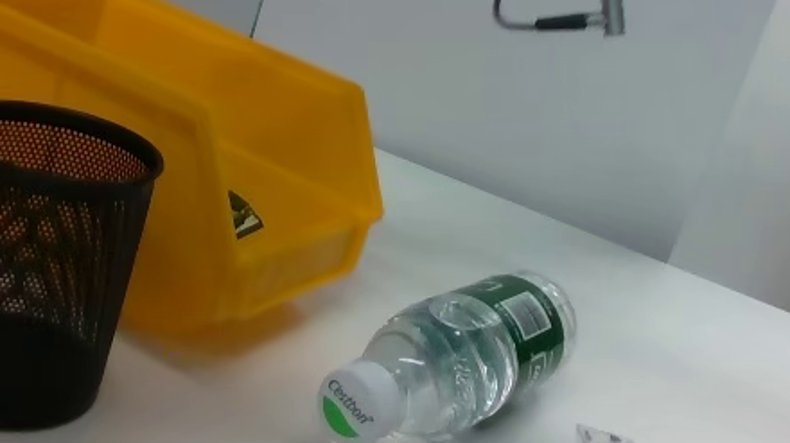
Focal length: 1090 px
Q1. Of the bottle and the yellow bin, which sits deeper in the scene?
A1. The yellow bin

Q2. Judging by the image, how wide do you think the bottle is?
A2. About 2.3 in

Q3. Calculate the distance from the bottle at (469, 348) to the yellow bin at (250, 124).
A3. About 7.7 in

